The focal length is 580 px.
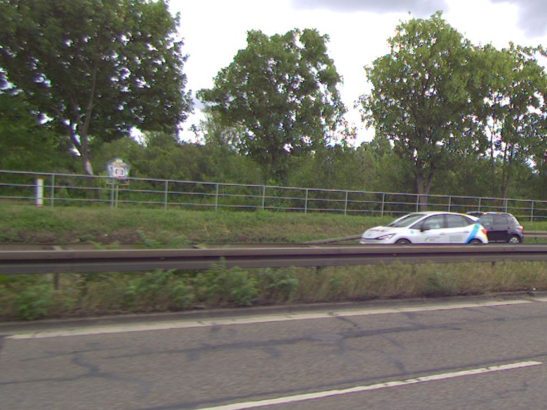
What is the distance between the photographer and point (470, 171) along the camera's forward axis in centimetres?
4011

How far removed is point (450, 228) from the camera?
58.3 ft

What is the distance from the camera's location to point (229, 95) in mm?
31519

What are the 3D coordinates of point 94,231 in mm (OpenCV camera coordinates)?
(-6005, 873, 21547)

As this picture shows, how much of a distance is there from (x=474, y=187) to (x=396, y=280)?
34920mm

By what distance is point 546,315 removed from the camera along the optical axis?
807cm

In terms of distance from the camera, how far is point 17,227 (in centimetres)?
2095

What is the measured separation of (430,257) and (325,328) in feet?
12.2

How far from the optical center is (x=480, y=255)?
35.9ft

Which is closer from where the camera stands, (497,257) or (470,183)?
(497,257)

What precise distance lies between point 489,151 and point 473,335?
108 feet

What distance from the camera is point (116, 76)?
1121 inches

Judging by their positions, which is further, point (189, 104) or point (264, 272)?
point (189, 104)

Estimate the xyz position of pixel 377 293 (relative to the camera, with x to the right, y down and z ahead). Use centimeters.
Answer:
(174, 142, 955)

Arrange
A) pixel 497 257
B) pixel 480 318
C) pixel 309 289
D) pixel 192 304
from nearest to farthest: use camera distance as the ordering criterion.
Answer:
1. pixel 480 318
2. pixel 192 304
3. pixel 309 289
4. pixel 497 257

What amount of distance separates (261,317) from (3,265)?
330 centimetres

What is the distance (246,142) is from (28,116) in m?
10.5

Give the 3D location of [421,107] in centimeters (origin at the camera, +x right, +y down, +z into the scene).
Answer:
(832, -531, 3202)

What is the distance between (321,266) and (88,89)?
68.3 feet

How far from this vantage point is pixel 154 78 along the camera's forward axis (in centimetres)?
2883

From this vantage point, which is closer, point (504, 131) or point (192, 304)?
point (192, 304)

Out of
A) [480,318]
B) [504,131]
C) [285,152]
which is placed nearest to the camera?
[480,318]

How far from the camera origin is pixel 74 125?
33207 mm
